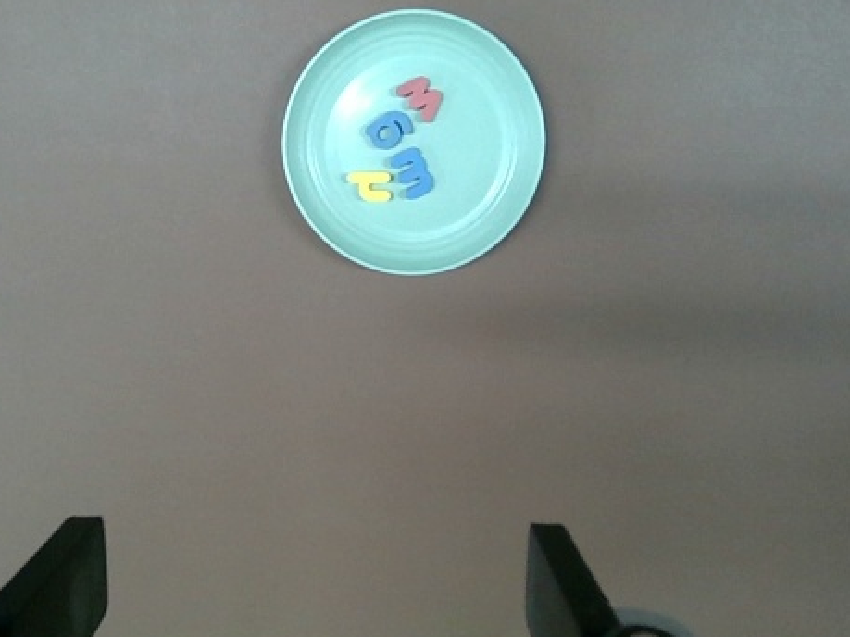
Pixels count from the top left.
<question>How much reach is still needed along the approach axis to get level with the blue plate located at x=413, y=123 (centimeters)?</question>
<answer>41.3 centimeters</answer>
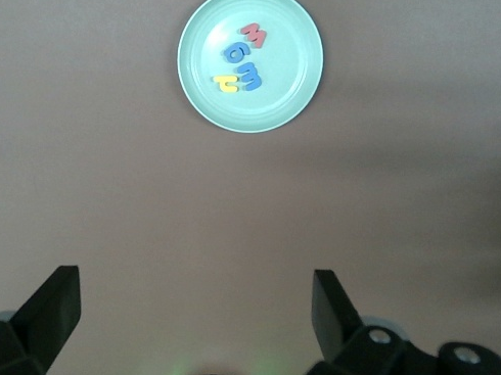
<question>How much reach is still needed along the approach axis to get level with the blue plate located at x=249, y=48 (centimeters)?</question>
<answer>41.1 centimeters</answer>
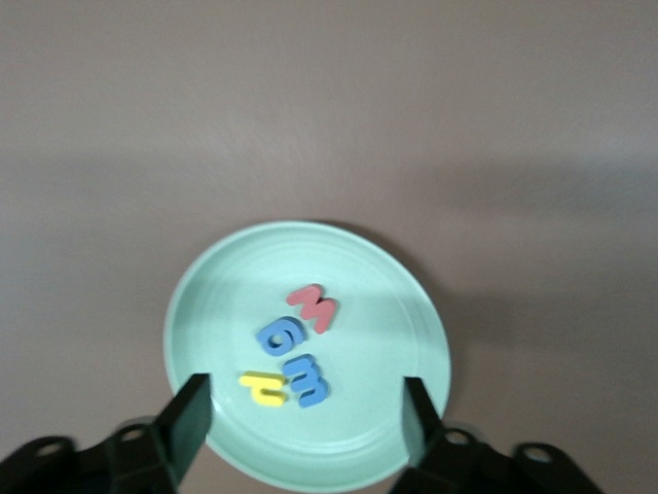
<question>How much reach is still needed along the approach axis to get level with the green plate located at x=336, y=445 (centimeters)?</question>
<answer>12.7 centimeters</answer>
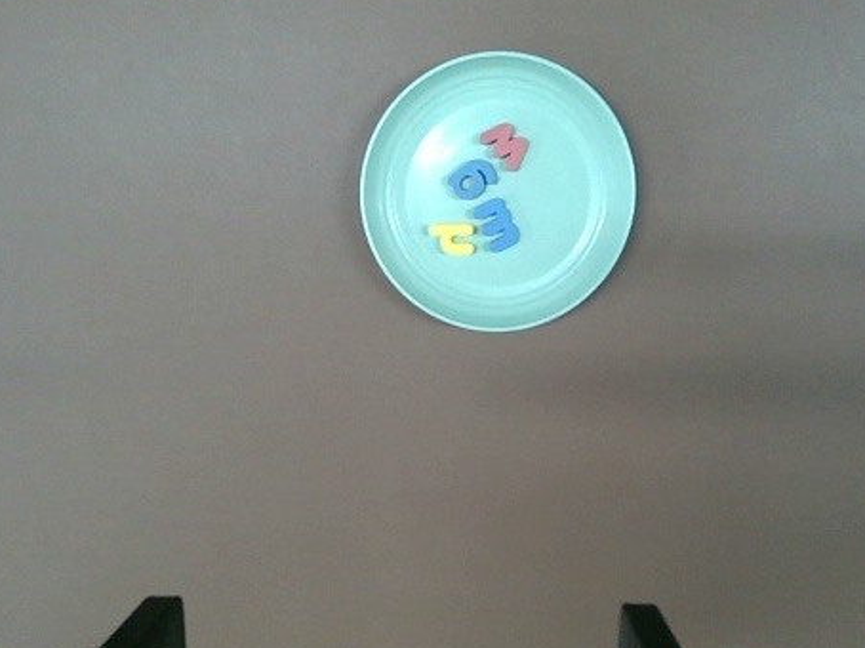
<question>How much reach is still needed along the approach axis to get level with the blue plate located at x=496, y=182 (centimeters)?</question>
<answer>40.3 centimeters</answer>
